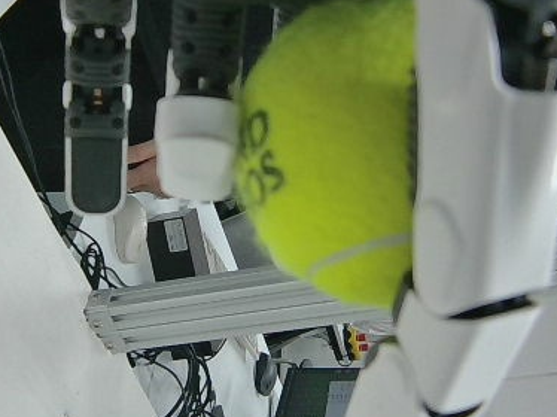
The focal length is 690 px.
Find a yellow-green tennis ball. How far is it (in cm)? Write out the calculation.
Location: (326, 130)
Endpoints: (322, 289), (328, 0)
Size in pixels = √((328 - 322)² + (289 - 0)²) = 289 px
True size ≈ 4.9 cm
Distance from the camera = focal length · true size / size in pixels = 690 · 4.9 / 289 = 11.7 cm
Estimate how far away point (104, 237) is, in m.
0.95
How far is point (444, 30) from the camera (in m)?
0.08
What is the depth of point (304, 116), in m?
0.11
